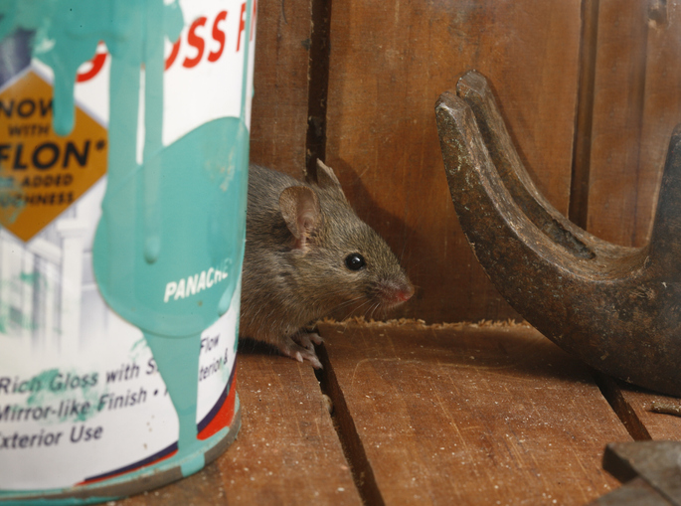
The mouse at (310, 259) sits 24.7 cm from the camera.
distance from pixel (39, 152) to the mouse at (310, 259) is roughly 9.1 cm
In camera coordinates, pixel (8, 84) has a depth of 16.3 cm.
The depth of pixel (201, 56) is 17.2 cm.
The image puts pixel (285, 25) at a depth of 24.3 cm.
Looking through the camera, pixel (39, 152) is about 16.6 cm away.
